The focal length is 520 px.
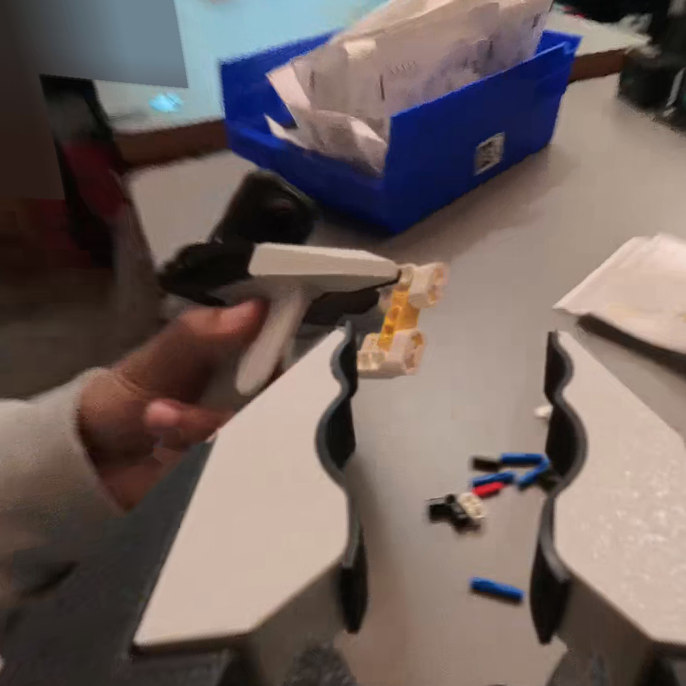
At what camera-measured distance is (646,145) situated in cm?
54.0

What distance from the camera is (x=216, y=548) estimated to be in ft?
0.251

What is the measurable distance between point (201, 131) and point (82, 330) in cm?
115.6

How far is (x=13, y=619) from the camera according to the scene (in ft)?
0.830

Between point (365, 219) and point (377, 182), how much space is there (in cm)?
5.4

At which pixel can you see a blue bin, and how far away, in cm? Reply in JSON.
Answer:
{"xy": [438, 151], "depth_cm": 43.2}

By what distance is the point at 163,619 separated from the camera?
68 millimetres

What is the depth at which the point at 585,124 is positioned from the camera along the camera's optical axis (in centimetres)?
59.6

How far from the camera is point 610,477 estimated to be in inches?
2.98

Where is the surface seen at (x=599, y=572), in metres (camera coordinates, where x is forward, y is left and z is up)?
(0.062, -0.034, -0.031)

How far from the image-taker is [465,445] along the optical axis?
281 mm

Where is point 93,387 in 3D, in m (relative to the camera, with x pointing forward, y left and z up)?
(0.253, 0.101, -0.020)

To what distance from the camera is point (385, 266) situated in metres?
0.180
